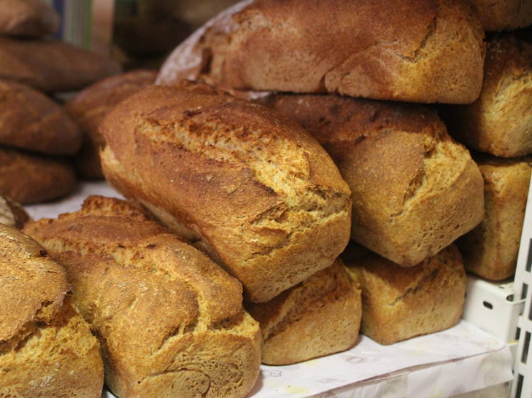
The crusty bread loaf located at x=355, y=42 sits 33 in from the camera.
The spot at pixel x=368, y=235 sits 33 in from the camera.
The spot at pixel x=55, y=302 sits 28 in from the camera.
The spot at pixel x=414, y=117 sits 33 in from the camera.
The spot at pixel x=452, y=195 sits 32 in from the camera.
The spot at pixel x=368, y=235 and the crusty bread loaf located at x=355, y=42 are 6 in apart.
